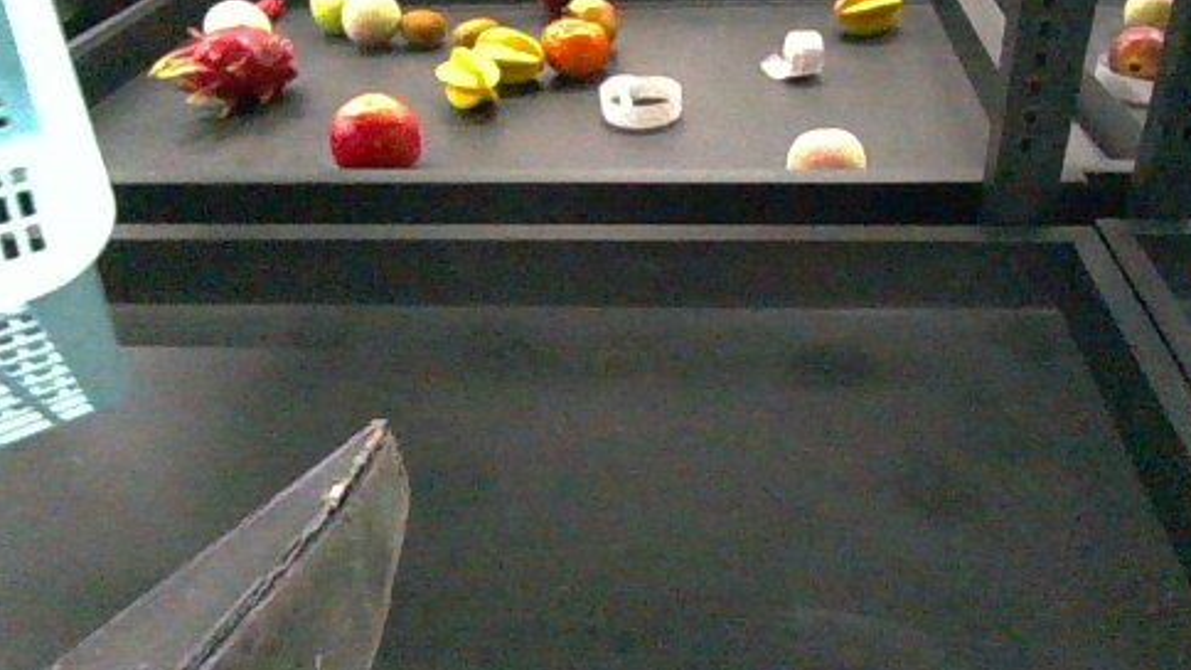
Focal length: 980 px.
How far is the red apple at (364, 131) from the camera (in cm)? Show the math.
Real size ≈ 9.8 cm
Opposite edges: (330, 131), (419, 131)
Size in the image = 419 - 330 = 89 px
Depth = focal length × real size / size in the image = 980 × 9.8 / 89 = 107.9 cm
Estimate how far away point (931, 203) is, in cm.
94.3
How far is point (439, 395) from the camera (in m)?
0.79
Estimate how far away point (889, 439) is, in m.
0.74
